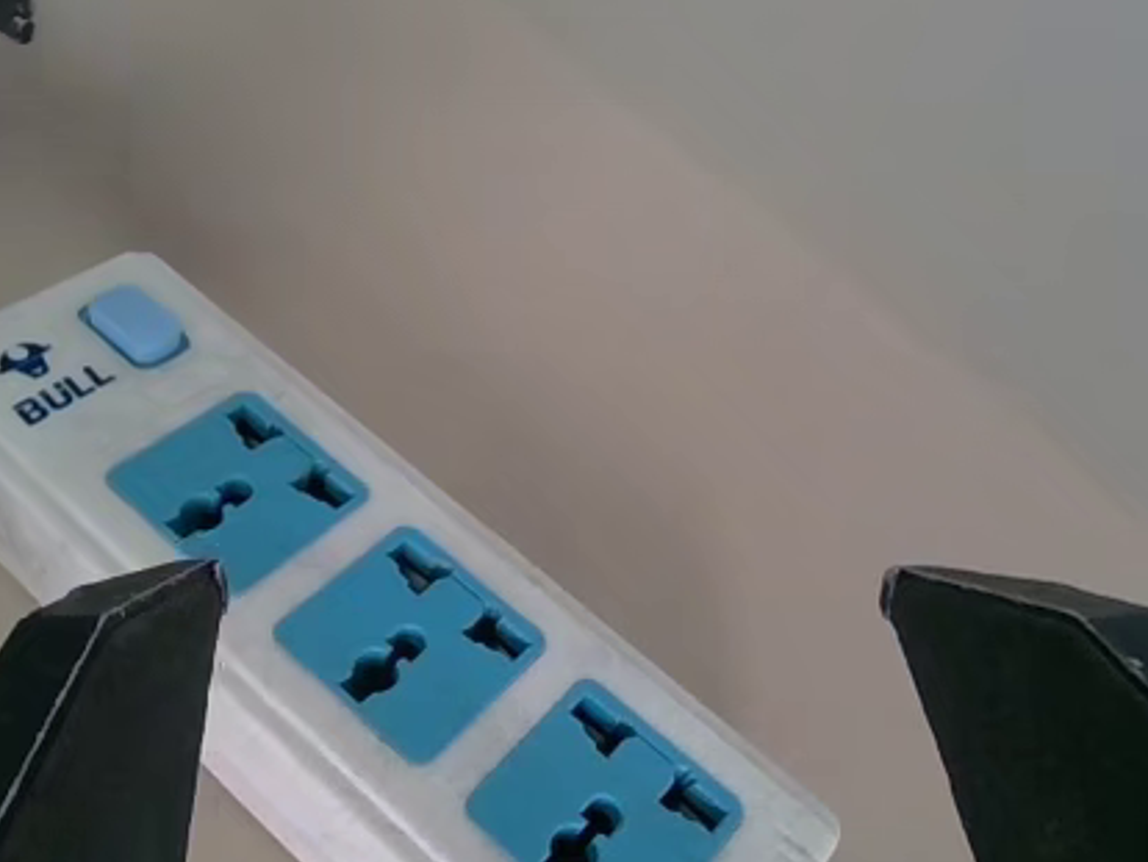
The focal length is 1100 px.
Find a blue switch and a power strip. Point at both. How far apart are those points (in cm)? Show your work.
Blue switch: at (126, 317), depth ~ 21.6 cm
Power strip: at (536, 819), depth ~ 17.4 cm
Offset across the image ~ 11.7 cm
Depth offset = 21.6 - 17.4 = 4.2 cm
Distance = sqrt(offset across the image**2 + depth offset**2) = sqrt(11.7**2 + 4.2**2) = 12.4 cm
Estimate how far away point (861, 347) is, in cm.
32.5
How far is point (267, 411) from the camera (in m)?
0.212
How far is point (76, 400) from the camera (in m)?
0.201
